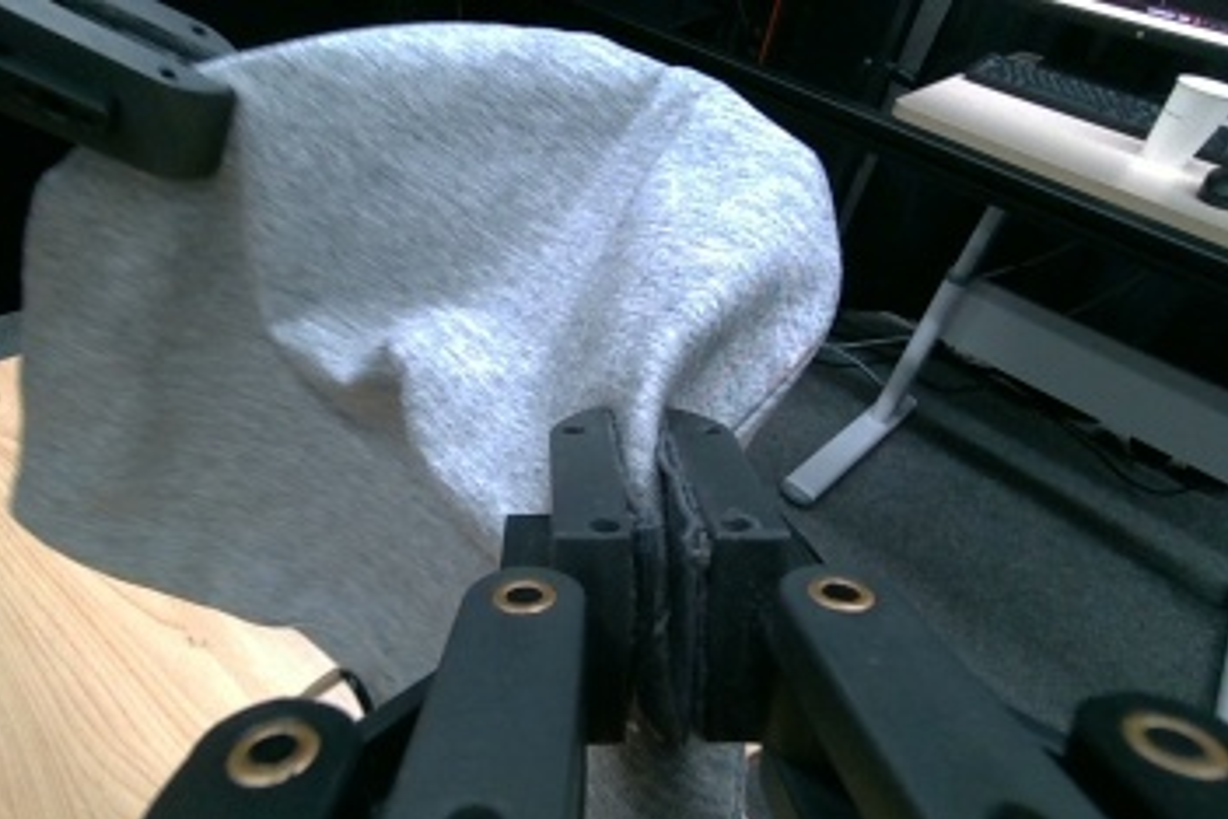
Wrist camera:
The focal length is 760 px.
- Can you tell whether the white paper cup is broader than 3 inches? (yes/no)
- no
